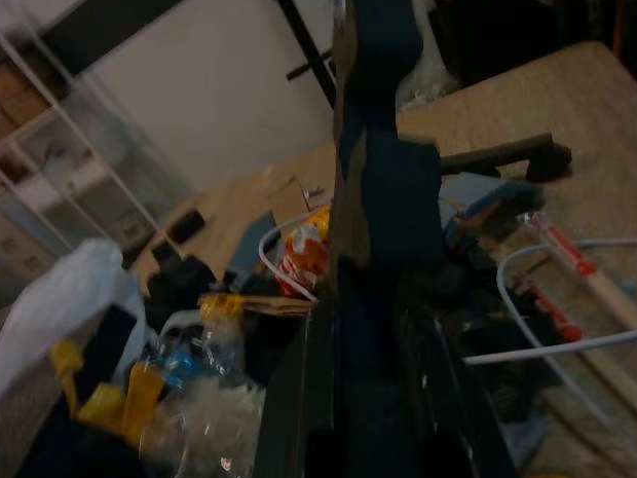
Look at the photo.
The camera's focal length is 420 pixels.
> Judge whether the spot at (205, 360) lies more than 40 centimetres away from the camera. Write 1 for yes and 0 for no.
0
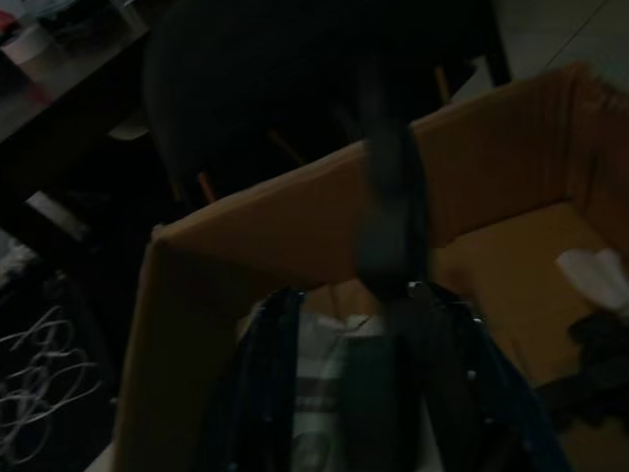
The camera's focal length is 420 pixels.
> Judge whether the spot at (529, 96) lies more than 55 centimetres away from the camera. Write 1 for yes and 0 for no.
0
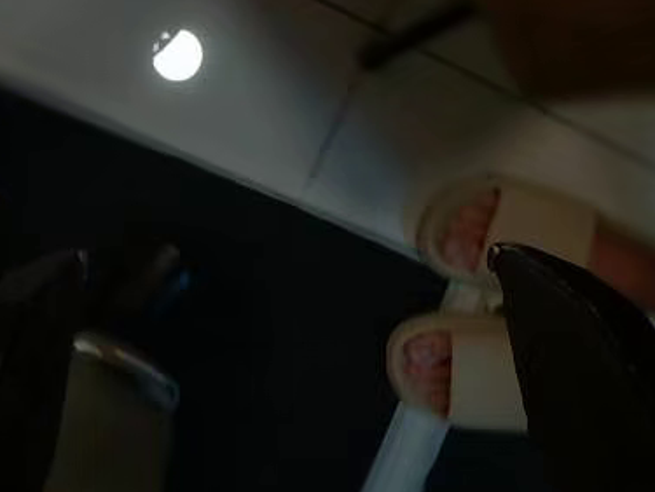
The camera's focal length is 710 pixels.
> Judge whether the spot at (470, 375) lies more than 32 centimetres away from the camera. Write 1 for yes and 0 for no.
1
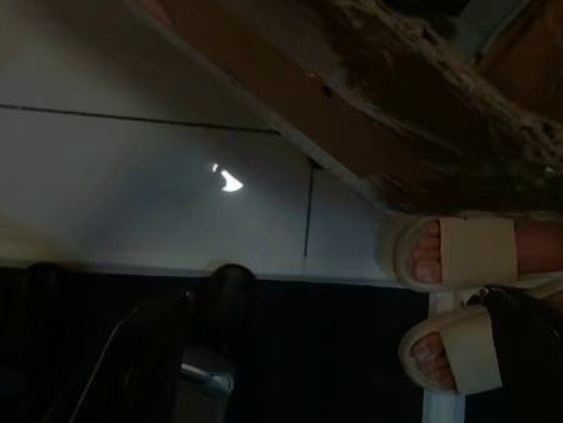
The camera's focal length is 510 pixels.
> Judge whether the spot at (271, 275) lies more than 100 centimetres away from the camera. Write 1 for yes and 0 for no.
0
